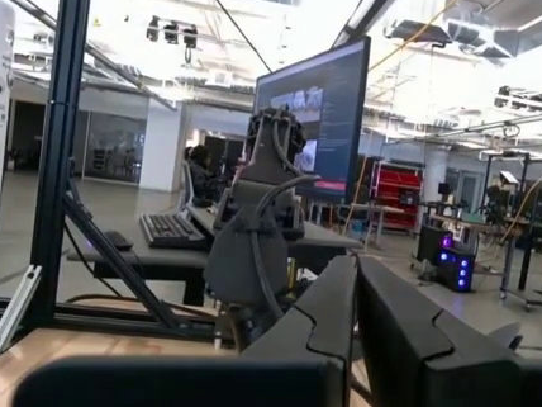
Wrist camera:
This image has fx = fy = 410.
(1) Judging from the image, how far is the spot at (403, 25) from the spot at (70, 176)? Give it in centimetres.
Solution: Close to 439.1 centimetres.
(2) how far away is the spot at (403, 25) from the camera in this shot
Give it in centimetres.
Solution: Roughly 430.4 centimetres from the viewpoint.
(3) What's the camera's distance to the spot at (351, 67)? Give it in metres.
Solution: Around 1.040 metres.
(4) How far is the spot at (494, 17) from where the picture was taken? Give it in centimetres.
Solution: Estimated at 424.0 centimetres.
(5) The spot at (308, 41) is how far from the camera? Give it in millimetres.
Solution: Depth: 4939 millimetres.
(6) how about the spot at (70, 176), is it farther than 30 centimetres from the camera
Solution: Yes.
